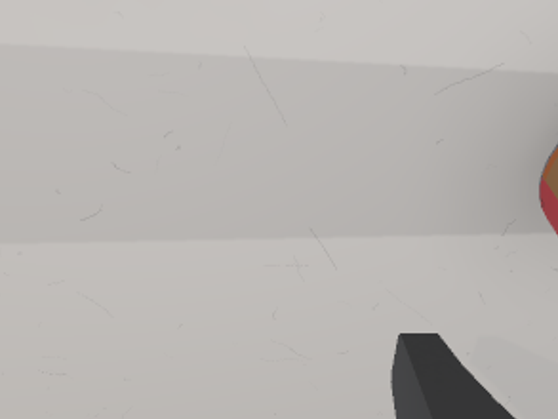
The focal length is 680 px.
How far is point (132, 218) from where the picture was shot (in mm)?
198

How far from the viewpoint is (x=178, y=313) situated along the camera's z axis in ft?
0.738

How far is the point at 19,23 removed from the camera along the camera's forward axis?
0.158 m

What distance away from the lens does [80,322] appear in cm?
22.4
